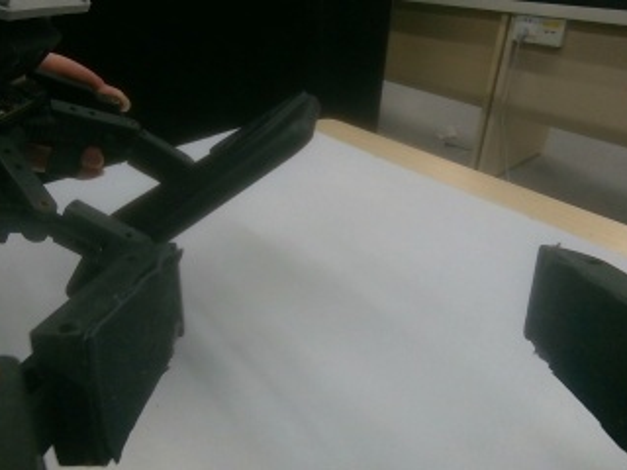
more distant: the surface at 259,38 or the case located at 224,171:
The surface at 259,38.
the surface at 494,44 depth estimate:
152.7cm.
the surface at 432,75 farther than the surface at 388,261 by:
140.5cm.
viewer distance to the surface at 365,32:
136.9cm.
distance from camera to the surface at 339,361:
27.3cm.
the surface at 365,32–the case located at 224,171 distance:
134.6cm.
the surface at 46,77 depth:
23.4cm.
